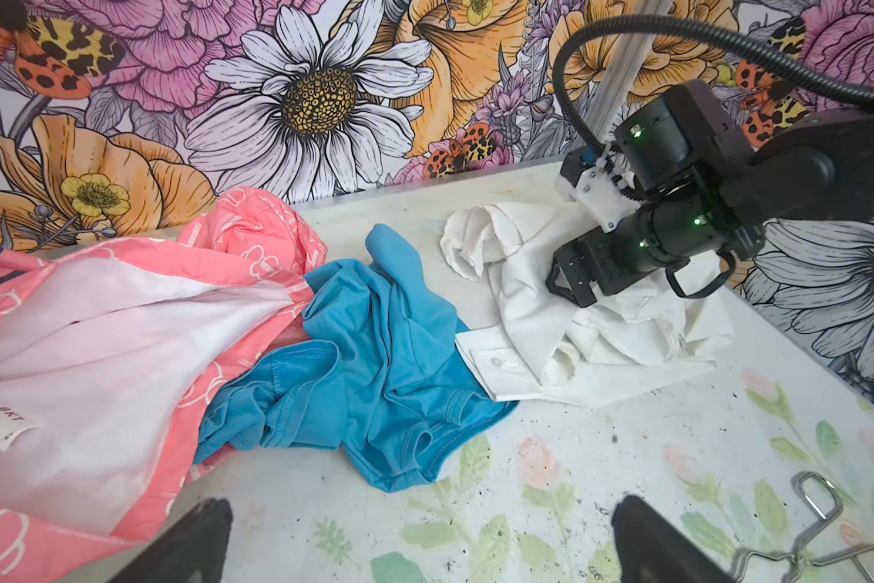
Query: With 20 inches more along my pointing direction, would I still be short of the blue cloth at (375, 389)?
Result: Nope
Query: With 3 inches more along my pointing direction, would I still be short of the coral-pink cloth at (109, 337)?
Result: Yep
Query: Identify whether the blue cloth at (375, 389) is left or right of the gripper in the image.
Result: Left
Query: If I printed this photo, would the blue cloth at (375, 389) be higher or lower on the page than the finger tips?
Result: Higher
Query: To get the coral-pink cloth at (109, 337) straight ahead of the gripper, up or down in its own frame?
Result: Down
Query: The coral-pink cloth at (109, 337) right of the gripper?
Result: Nope
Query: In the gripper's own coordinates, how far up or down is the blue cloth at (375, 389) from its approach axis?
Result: Down 5.4 inches
